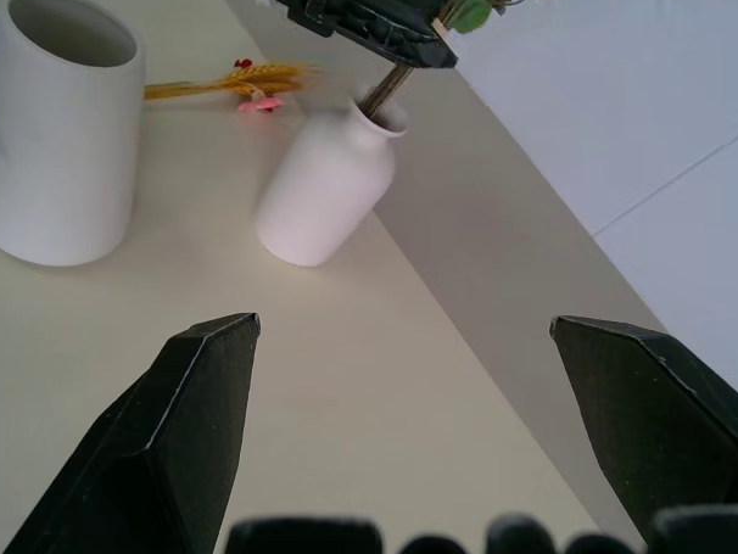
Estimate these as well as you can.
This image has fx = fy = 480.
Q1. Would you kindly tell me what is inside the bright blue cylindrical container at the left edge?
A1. The container at the left edge is actually white, not bright blue, and no contents can be seen in it.

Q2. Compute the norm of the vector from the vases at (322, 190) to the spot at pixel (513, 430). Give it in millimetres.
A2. 293 mm.

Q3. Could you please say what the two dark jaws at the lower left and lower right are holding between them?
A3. Nothing; they're empty.

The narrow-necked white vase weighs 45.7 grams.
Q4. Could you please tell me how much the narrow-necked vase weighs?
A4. 45.7 grams

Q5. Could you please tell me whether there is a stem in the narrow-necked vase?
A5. Yes, a stem is sticking into the neck of the vase.

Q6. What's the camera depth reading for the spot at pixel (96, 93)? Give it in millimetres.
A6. 218 mm.

